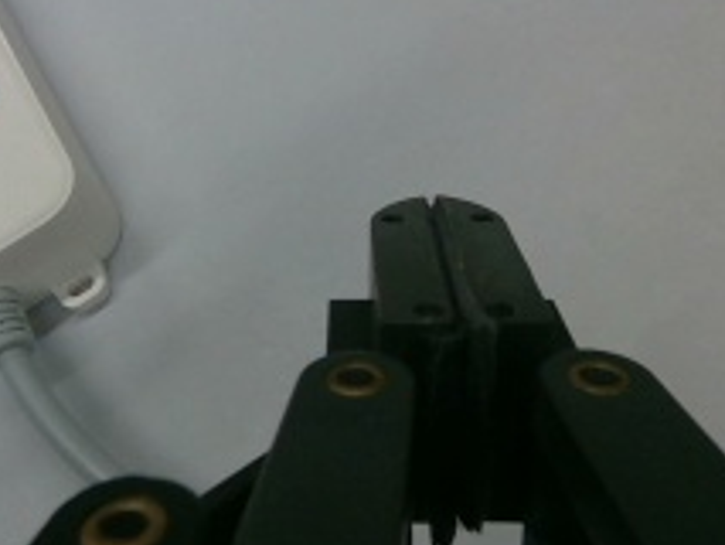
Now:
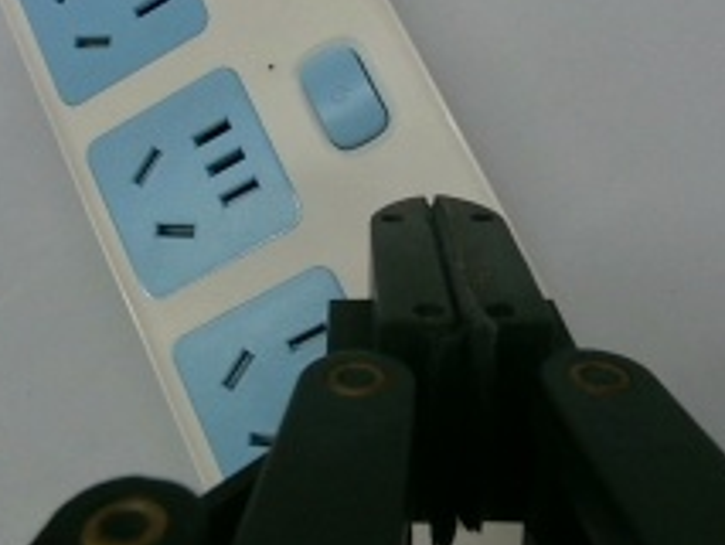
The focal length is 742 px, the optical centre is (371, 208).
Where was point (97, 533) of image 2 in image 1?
on the gripper
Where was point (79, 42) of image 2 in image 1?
out of view
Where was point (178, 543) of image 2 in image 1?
on the gripper
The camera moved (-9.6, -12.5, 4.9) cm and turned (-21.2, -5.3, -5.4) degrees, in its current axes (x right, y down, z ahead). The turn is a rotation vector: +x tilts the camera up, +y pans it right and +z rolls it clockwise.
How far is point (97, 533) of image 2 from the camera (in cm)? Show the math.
Same point in image 1: it moves with the camera, so can't triangulate
Estimated depth ≈ 5.6 cm
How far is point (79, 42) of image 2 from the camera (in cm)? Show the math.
Same point in image 1: out of view, so can't triangulate
Estimated depth ≈ 14.7 cm
